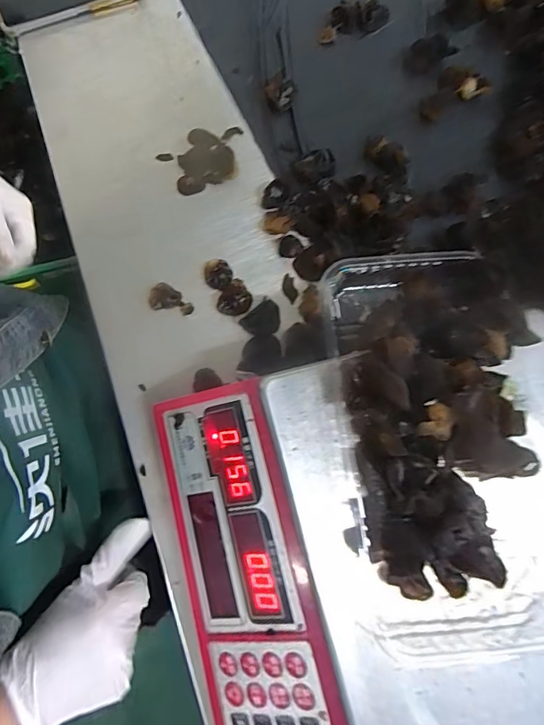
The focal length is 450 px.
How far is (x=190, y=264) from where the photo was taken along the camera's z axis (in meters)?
0.430

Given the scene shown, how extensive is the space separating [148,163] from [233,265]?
0.143 metres

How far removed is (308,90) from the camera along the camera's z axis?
45.7 cm

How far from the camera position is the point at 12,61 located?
81.7 cm

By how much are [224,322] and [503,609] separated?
0.920ft

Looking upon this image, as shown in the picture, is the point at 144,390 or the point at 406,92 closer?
the point at 144,390

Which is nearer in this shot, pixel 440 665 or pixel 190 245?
pixel 440 665

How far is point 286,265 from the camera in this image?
445 mm

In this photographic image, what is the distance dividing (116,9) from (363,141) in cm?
32.2

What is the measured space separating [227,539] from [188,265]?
0.237m

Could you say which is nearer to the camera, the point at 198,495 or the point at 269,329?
the point at 198,495

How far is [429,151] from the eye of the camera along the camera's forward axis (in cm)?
48.6

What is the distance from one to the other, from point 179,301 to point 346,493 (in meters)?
0.217

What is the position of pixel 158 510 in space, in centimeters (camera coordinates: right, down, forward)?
(-10.1, 11.6, 40.4)

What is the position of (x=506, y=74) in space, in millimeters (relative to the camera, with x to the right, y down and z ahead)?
(266, -337, 505)

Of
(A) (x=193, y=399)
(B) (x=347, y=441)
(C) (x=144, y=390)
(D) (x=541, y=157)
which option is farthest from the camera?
(D) (x=541, y=157)

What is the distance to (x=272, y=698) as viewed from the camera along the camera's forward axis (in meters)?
0.363

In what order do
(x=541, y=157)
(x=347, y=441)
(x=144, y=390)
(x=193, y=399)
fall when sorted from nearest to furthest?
(x=347, y=441)
(x=193, y=399)
(x=144, y=390)
(x=541, y=157)

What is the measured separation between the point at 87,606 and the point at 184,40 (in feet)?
1.768

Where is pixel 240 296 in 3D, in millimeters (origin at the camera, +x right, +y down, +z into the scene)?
(-34, -69, 427)

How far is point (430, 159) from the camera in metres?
0.486

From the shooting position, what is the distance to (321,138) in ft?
1.501

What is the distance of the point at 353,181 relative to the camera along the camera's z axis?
45.1 centimetres
